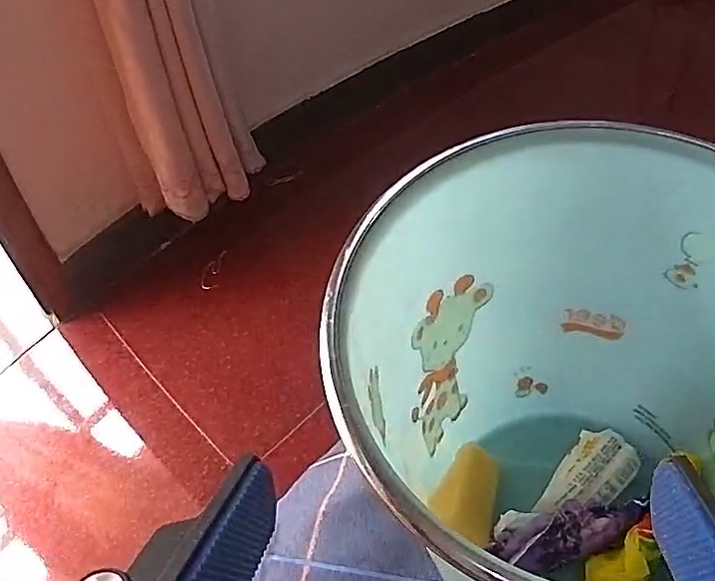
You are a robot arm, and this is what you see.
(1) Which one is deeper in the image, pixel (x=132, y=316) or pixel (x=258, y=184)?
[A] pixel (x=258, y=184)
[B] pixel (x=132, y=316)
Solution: [A]
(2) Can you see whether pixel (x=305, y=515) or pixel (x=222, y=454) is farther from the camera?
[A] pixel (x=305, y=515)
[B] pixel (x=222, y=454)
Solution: [B]
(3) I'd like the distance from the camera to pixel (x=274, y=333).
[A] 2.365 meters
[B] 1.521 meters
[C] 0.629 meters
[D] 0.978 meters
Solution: [D]
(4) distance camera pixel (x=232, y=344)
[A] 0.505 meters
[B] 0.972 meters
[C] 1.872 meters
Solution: [B]
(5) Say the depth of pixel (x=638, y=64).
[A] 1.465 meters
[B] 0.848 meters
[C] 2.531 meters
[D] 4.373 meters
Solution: [A]
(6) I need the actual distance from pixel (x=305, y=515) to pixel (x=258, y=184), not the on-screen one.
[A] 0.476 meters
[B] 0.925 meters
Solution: [B]
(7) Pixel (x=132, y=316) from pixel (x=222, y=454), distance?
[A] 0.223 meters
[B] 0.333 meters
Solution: [B]
